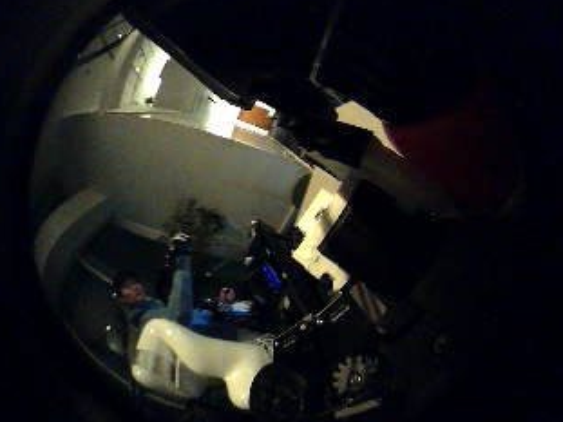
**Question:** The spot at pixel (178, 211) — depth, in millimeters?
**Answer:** 1706 mm.

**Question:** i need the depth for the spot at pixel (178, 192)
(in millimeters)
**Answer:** Close to 1588 mm.

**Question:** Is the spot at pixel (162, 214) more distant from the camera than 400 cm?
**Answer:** no

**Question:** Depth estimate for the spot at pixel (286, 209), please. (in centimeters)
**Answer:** 219 cm from the camera.

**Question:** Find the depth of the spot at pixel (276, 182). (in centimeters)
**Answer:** Around 193 cm.

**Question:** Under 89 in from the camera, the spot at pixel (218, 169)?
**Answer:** yes

